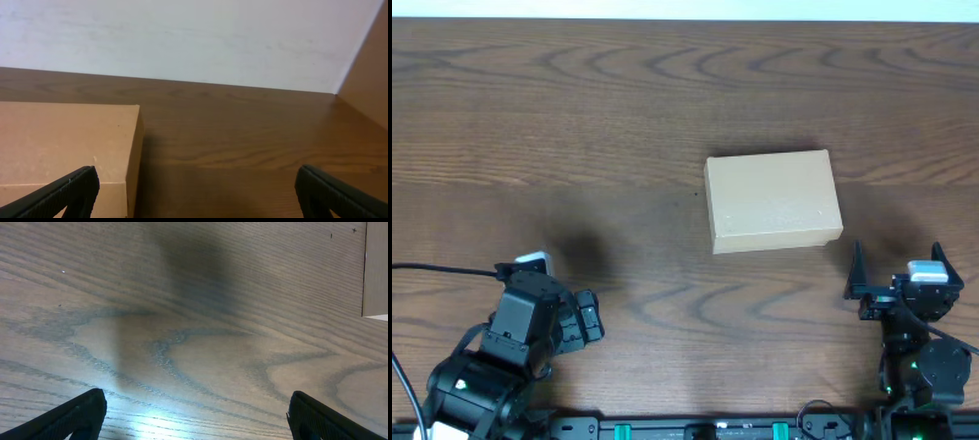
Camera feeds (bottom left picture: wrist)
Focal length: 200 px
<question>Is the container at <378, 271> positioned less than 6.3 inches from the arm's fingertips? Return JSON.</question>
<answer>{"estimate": false}</answer>
